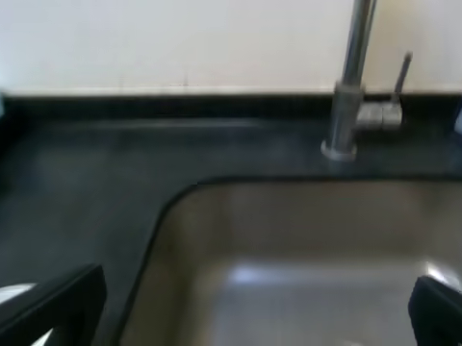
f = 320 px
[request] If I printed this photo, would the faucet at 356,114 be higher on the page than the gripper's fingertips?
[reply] yes
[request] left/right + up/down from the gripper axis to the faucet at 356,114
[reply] 12.0cm right, 4.5cm down
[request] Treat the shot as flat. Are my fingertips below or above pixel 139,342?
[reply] above
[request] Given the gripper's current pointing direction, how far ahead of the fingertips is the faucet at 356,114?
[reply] 32.4cm
